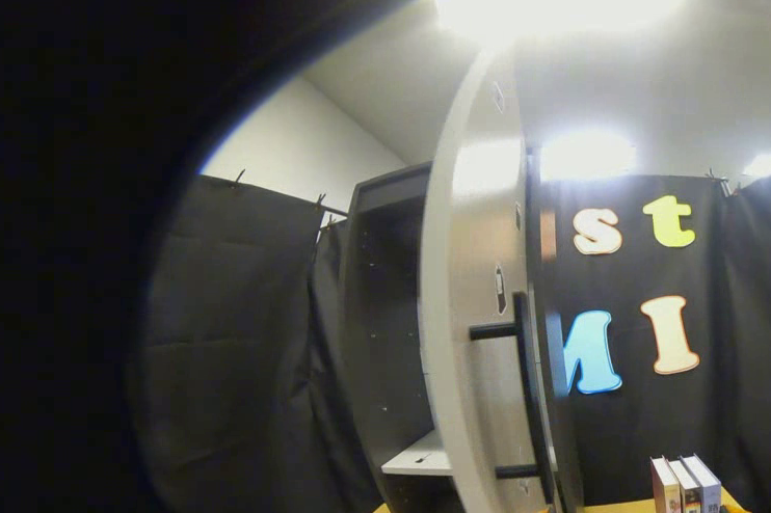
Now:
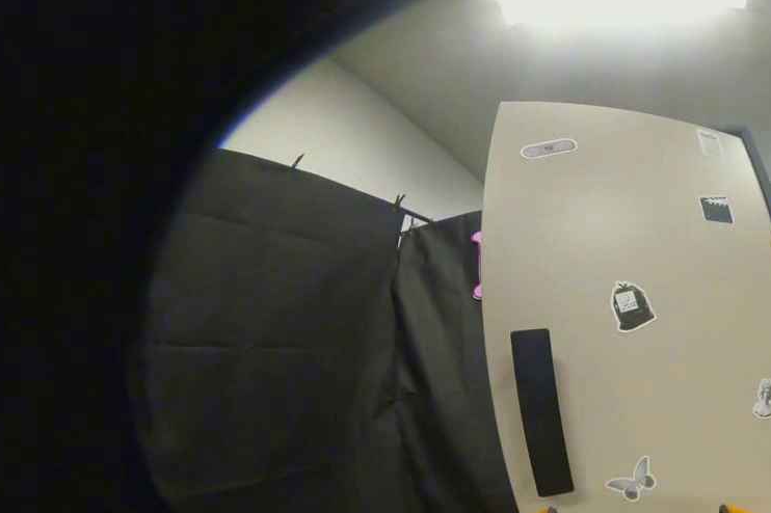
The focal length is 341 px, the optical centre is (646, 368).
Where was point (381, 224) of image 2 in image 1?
[303, 223]
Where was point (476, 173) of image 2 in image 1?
[408, 157]
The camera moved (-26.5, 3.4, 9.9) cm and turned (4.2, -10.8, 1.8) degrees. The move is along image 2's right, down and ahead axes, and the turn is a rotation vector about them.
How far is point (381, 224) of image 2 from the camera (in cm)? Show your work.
In image 1: (303, 223)
Lens distortion: too large to triangulate
Depth by eye ≈ 95.4 cm
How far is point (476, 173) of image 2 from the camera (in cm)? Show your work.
In image 1: (408, 157)
Lens distortion: too large to triangulate
Depth by eye ≈ 214.9 cm
